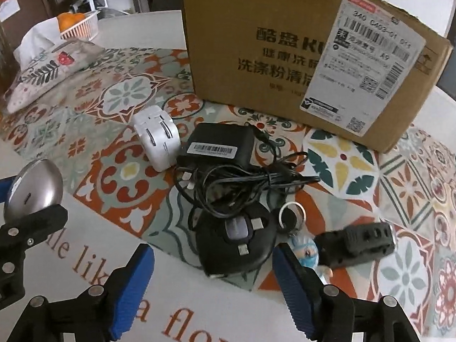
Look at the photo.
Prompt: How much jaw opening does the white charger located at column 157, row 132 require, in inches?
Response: about 1.2 in

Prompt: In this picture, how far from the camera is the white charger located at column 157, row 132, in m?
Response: about 0.158 m

